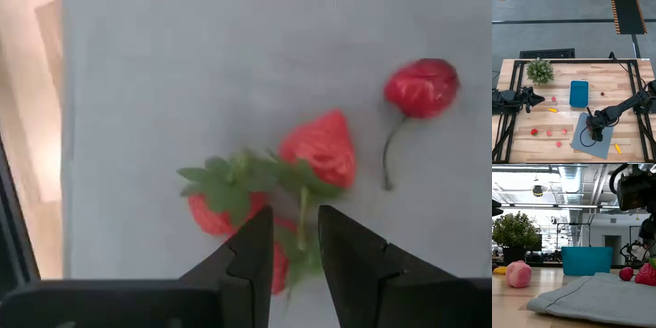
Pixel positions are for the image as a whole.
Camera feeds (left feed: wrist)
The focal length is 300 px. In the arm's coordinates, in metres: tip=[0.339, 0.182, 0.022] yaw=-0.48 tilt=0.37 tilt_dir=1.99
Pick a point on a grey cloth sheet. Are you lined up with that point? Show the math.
Grey cloth sheet: pixel (139, 82)
Spot straight below the gripper: (305, 204)
Error right in the picture ≈ -0.089 m
Error up in the picture ≈ 0.055 m
Picture right, in the arm's axes = (cos(yaw), sin(yaw)) = (cos(-0.48), sin(-0.48)) = (0.887, -0.462)
Picture up, in the arm's axes = (-sin(yaw), cos(yaw)) = (0.462, 0.887)
Move = error right × picture right + error up × picture up = -0.089 × (0.887, -0.462) + 0.055 × (0.462, 0.887) = (-0.054, 0.090) m
Target = tip + move = (0.339, 0.182) + (-0.054, 0.090) = (0.285, 0.272) m
Length of the move = √((-0.054)² + 0.090²) = 0.105 m
Lined up (within 0.02 m)? 0.105 ≥ 0.02, so no
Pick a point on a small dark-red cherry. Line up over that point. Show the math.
Small dark-red cherry: pixel (423, 87)
Spot straight below the gripper: (305, 204)
Error right in the picture ≈ 0.042 m
Error up in the picture ≈ 0.047 m
Picture right, in the arm's axes = (cos(yaw), sin(yaw)) = (cos(-0.48), sin(-0.48)) = (0.887, -0.462)
Picture up, in the arm's axes = (-sin(yaw), cos(yaw)) = (0.462, 0.887)
Move = error right × picture right + error up × picture up = 0.042 × (0.887, -0.462) + 0.047 × (0.462, 0.887) = (0.059, 0.022) m
Target = tip + move = (0.339, 0.182) + (0.059, 0.022) = (0.398, 0.204) m
Length of the move = √(0.059² + 0.022²) = 0.063 m
Lined up already (within 0.02 m)? 0.063 ≥ 0.02, so no
